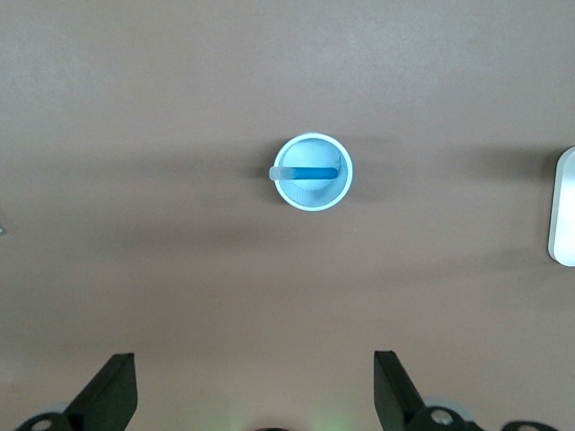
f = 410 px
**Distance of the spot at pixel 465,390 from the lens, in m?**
It's about 0.650 m away.

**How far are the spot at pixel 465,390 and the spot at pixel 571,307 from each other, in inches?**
Best guess: 8.0 in.

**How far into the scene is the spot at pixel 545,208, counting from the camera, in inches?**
I'd say 22.1 in.

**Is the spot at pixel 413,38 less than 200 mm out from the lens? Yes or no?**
No

